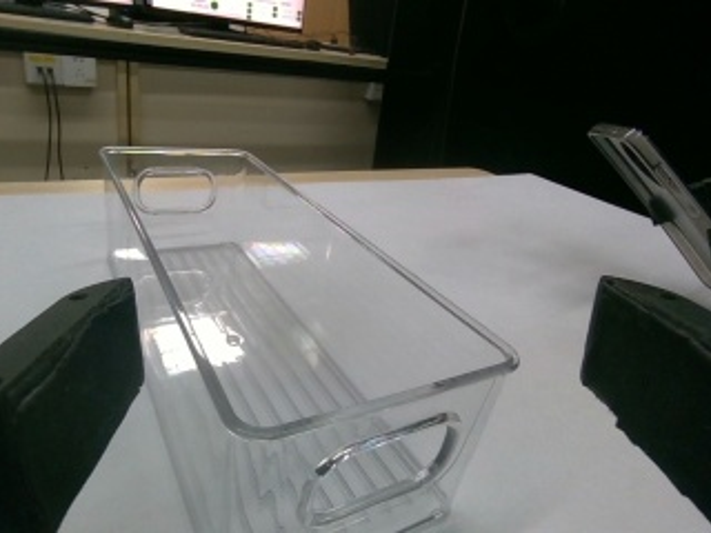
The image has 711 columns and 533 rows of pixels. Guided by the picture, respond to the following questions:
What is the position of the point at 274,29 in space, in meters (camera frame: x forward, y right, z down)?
(1.881, -0.324, -0.939)

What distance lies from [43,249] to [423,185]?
430 mm

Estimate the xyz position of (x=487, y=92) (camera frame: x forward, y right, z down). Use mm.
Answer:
(1677, 443, -592)

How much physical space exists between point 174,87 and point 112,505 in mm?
1510

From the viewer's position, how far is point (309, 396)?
23.2cm

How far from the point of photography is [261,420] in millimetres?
212

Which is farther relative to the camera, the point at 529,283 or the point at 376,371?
the point at 529,283

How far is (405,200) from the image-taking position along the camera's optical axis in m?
0.54

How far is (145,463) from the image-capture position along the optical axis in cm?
18.4

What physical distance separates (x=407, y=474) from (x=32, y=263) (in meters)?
0.27

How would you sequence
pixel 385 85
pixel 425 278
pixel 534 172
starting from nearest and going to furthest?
pixel 425 278, pixel 385 85, pixel 534 172

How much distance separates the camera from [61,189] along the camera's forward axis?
0.43 meters

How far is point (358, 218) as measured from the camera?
469 mm

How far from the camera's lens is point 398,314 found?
20.7 centimetres

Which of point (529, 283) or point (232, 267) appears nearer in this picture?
point (232, 267)

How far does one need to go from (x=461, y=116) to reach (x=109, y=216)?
153.8 centimetres

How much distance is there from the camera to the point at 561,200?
0.64 meters

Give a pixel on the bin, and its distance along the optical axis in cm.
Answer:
(285, 334), 27.3 cm

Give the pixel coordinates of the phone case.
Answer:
[685,227]
